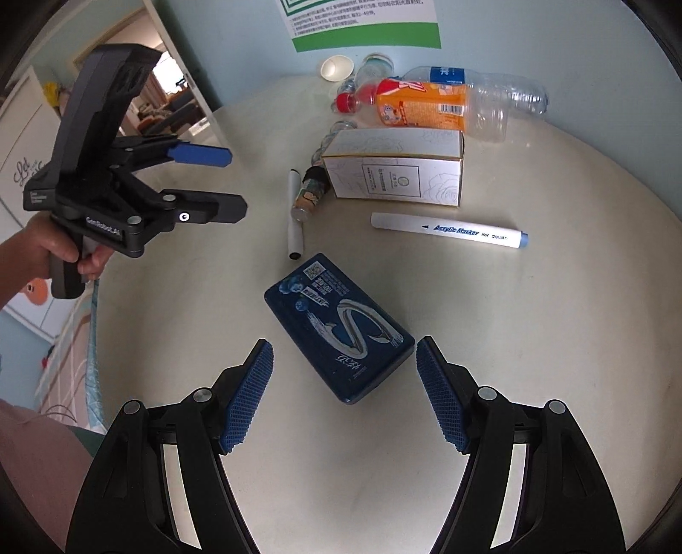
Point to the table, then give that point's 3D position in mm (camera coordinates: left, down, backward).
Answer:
(554, 341), at (-131, 39, -122)

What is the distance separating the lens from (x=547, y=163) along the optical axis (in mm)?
195

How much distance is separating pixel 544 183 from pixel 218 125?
0.673 metres

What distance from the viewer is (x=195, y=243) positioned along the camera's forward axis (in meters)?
0.259

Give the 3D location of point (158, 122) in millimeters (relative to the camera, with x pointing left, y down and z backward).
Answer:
(2741, -2307, -2587)

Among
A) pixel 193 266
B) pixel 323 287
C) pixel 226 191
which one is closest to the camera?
pixel 323 287

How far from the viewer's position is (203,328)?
0.640ft

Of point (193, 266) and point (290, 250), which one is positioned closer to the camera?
point (290, 250)

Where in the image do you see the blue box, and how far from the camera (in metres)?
[340, 327], 0.143 metres

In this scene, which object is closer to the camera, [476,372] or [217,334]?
[476,372]

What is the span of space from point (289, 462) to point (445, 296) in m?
0.143

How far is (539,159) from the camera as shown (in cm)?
20.1

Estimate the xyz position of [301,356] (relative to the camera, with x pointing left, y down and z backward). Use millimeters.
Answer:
(28, 50, -163)

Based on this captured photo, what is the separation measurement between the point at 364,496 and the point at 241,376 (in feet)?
0.326

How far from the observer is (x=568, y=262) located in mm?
143

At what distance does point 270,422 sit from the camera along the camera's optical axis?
14.4 centimetres

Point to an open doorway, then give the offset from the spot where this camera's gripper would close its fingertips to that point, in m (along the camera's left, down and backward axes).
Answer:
(171, 98), offset (2.846, -2.997, -2.662)

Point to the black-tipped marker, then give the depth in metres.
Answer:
(296, 237), 0.207 metres

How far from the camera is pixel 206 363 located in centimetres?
17.7

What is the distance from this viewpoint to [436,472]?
0.107 m

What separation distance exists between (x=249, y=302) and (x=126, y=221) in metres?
0.125
